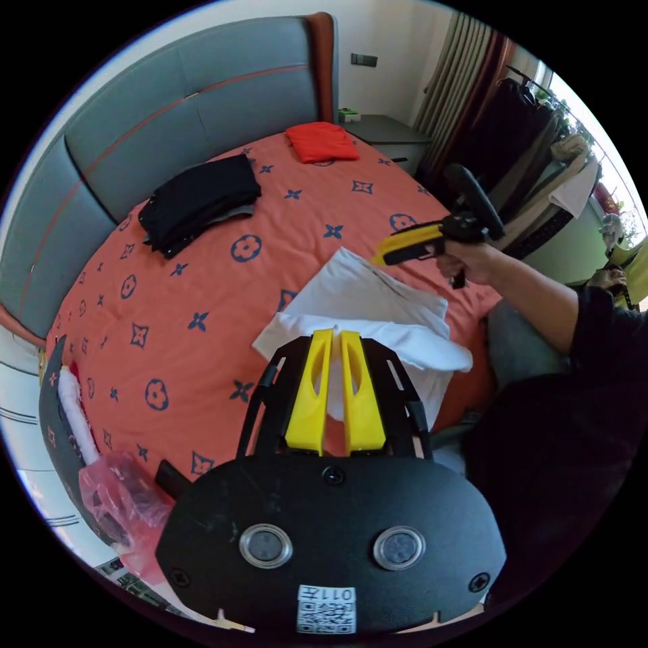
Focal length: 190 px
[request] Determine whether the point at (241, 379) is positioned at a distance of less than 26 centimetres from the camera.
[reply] no
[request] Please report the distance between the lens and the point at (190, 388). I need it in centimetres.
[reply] approximately 32.0 centimetres
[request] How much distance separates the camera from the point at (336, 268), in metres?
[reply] approximately 0.385 metres
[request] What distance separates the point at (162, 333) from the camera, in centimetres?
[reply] approximately 34.2 centimetres
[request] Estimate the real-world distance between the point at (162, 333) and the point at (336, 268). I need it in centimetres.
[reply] approximately 42.4 centimetres
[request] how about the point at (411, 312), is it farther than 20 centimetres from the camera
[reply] yes
